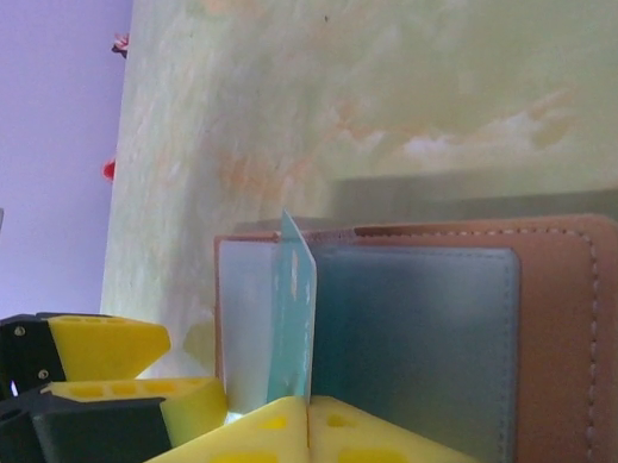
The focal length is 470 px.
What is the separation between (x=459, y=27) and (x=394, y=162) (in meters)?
0.03

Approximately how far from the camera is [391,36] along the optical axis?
0.409ft

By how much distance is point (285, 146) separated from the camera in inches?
6.78

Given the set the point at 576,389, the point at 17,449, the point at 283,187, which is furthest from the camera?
the point at 283,187

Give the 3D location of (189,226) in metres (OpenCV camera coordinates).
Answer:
(-0.069, -0.003, 0.267)

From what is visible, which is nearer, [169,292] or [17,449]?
[17,449]

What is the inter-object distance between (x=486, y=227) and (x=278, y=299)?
69 millimetres

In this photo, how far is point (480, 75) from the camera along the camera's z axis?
0.10 metres

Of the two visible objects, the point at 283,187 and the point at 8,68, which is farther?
the point at 8,68

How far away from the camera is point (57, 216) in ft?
1.97

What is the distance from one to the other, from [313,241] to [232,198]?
0.298 ft

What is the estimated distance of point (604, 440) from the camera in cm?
6.6

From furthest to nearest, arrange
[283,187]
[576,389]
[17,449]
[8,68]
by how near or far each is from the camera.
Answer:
[8,68], [283,187], [17,449], [576,389]

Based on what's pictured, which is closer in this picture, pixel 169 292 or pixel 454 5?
pixel 454 5

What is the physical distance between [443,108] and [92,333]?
0.714 ft

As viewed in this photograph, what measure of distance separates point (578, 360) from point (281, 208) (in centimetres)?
11.5

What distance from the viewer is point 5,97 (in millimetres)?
570

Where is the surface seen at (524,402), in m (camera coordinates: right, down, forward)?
(0.035, 0.028, 0.076)

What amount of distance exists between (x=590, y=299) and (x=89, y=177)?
65.3 cm

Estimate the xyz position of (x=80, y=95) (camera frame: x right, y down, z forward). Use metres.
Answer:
(-0.307, -0.182, 0.614)

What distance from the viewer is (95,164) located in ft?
2.05

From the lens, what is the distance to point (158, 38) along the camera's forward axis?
1.326ft

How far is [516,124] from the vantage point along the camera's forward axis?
0.09 m
